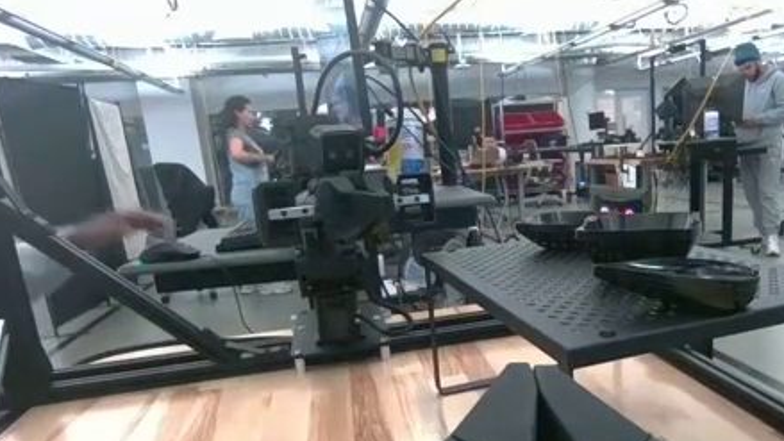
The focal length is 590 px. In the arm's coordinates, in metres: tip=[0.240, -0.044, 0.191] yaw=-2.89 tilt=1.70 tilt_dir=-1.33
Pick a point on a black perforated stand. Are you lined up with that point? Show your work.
Black perforated stand: at (590, 322)
Where the gripper would land if lowered straight down: below the picture
Offset right in the picture ≈ 0.054 m
Offset up in the picture ≈ 0.248 m
Picture right, in the arm's axes = (cos(yaw), sin(yaw)) = (cos(-2.89), sin(-2.89)) = (-0.969, -0.249)
Picture up, in the arm's axes = (-sin(yaw), cos(yaw)) = (0.249, -0.969)
Move = offset right × picture right + offset up × picture up = 0.054 × (-0.969, -0.249) + 0.248 × (0.249, -0.969) = (0.009, -0.254) m
Target = tip + move = (0.240, -0.044) + (0.009, -0.254) = (0.249, -0.298) m
Length of the move = √(0.009² + (-0.254)²) = 0.254 m
Lined up (within 0.02 m)? 0.254 ≥ 0.02, so no
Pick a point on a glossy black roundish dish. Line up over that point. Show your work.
Glossy black roundish dish: at (652, 234)
Where the gripper would land if lowered straight down: below the picture
Offset right in the picture ≈ 0.119 m
Offset up in the picture ≈ 0.343 m
Picture right, in the arm's axes = (cos(yaw), sin(yaw)) = (cos(-2.89), sin(-2.89)) = (-0.969, -0.249)
Picture up, in the arm's axes = (-sin(yaw), cos(yaw)) = (0.249, -0.969)
Move = offset right × picture right + offset up × picture up = 0.119 × (-0.969, -0.249) + 0.343 × (0.249, -0.969) = (-0.030, -0.362) m
Target = tip + move = (0.240, -0.044) + (-0.030, -0.362) = (0.210, -0.406) m
Length of the move = √((-0.030)² + (-0.362)²) = 0.363 m
Lined up before the move (within 0.02 m)? 0.363 ≥ 0.02, so no
